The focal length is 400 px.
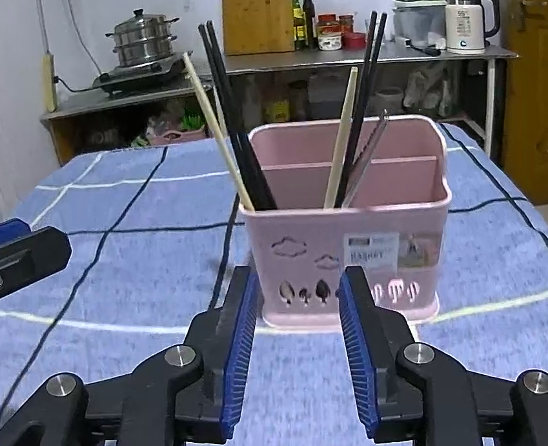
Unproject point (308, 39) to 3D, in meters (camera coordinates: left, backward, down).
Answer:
(-0.140, -1.550, -0.772)

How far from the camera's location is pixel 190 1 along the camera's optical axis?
1552mm

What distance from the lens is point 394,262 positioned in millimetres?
272

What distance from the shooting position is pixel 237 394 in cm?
8.4

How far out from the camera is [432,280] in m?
0.28

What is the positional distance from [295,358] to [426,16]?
4.800 ft

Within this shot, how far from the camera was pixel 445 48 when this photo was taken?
125.3cm

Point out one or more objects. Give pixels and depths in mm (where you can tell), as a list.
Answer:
- blue checked tablecloth (142,237): 460 mm
- steel counter (355,57)
- kettle (468,21): 1097 mm
- steamer pot (142,37): 1349 mm
- pink utensil holder (349,244): 268 mm

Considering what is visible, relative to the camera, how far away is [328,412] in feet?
0.80

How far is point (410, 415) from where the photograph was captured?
6.7 centimetres

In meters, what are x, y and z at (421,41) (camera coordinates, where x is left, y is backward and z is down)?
(-0.578, -1.370, -0.704)

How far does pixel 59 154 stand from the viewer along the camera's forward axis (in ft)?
4.83

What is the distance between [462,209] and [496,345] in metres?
0.20

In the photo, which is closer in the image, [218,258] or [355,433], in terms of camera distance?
[355,433]

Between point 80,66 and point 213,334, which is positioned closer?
point 213,334

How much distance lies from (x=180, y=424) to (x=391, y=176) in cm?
25.2

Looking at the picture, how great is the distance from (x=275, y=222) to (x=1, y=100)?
138.0 centimetres

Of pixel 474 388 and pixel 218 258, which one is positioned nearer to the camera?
pixel 474 388
